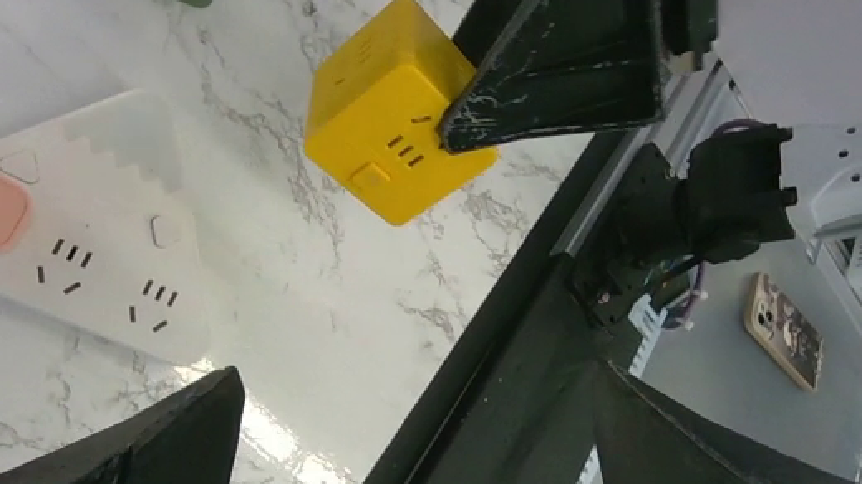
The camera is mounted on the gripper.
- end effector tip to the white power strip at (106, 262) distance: 0.208 m
